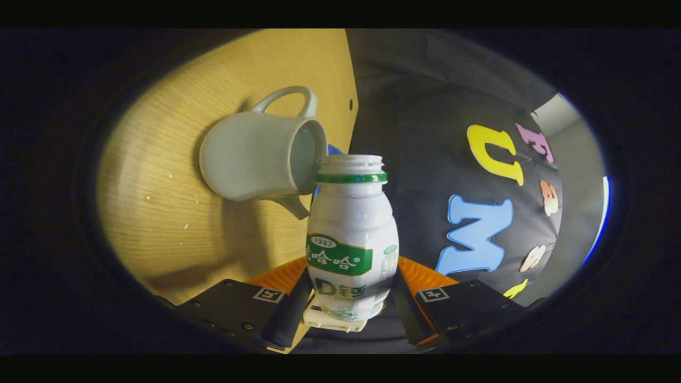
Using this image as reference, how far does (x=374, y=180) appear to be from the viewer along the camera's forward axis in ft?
0.28

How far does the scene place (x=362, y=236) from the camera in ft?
0.27

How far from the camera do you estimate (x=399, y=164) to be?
50.1cm

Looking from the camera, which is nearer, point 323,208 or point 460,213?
point 323,208

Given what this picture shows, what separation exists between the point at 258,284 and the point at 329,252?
2.21 inches

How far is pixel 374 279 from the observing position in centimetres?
9.1

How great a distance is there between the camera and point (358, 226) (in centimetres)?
8.2

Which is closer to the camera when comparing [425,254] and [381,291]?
[381,291]

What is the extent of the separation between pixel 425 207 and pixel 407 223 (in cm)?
8.7

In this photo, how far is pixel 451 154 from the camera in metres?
0.48

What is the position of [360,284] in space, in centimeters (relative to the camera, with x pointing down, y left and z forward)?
(5.7, -1.3, 8.8)

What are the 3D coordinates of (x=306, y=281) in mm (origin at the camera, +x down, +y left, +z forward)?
(67, 26, 107)

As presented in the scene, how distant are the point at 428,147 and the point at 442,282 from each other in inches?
22.82

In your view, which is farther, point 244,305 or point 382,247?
point 382,247

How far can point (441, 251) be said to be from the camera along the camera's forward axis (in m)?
0.44

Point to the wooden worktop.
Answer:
(159, 213)

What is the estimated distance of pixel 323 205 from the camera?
8.9cm

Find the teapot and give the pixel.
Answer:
(259,157)

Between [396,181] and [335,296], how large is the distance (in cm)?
46.4
